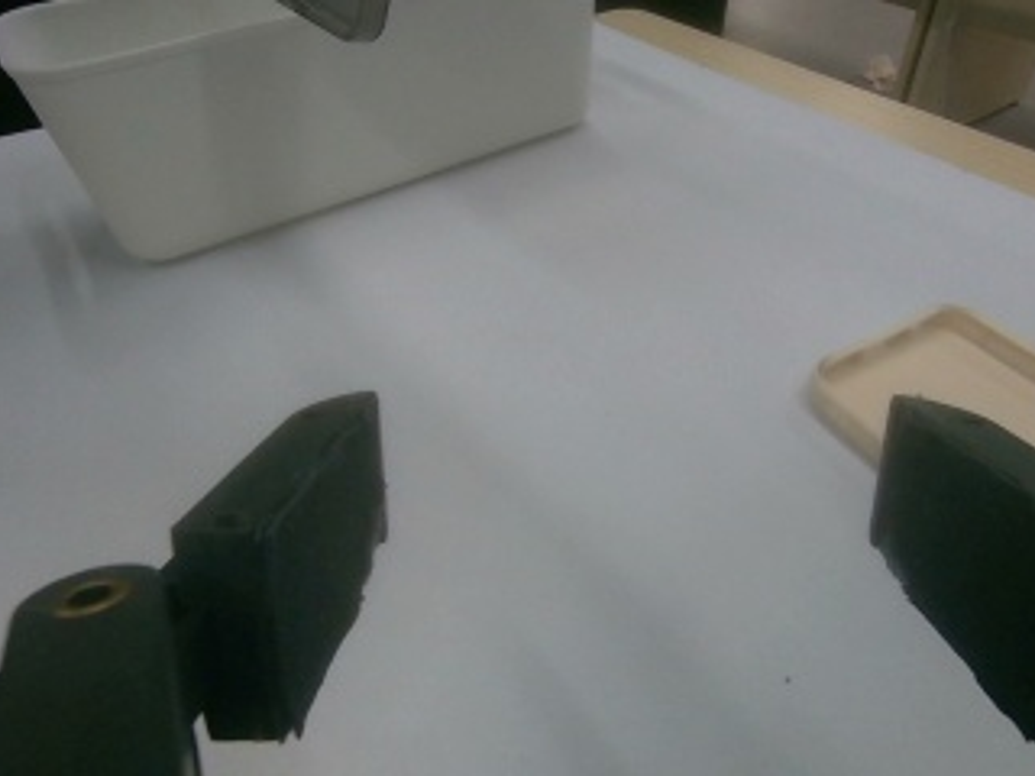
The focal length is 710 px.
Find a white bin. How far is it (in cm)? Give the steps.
Pixel: (231, 121)
Edge pixels: (50, 129), (551, 129)
Apparent size = 551 - 50 = 501 px
Real size ≈ 23.7 cm
Distance = focal length × real size / apparent size = 710 × 23.7 / 501 = 33.6 cm
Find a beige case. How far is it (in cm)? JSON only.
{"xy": [946, 360], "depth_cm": 26.6}
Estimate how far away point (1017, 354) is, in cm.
26.0
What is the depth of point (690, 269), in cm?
31.6
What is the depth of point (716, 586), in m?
0.205
